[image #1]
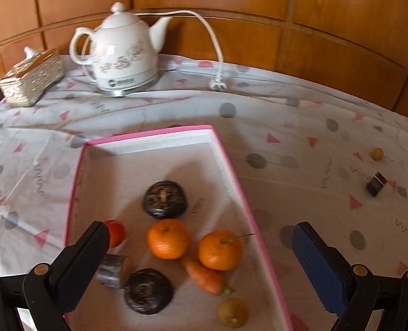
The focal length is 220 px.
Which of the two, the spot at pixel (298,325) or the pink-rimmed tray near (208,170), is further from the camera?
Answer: The pink-rimmed tray near (208,170).
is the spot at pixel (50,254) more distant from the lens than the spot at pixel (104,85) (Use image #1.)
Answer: No.
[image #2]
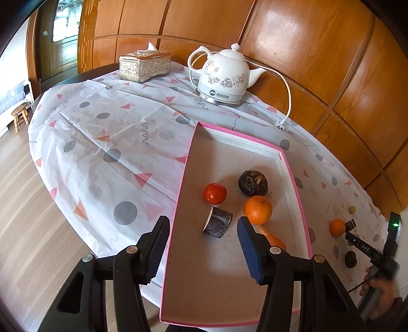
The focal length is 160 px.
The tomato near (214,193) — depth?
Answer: 19.3 centimetres.
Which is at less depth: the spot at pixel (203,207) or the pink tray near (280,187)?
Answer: The spot at pixel (203,207).
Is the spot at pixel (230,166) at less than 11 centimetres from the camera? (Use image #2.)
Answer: No.
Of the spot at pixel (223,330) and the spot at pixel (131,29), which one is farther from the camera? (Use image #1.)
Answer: The spot at pixel (131,29).
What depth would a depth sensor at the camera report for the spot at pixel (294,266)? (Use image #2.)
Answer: 6.3 centimetres.
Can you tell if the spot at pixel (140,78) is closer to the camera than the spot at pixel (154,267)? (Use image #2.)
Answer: No.
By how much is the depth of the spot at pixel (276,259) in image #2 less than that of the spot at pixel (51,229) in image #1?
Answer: 14.4 centimetres.
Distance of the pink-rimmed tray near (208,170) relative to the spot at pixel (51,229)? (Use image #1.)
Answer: 21.7 centimetres.
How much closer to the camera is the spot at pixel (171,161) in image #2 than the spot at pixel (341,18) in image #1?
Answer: 9.6 centimetres.
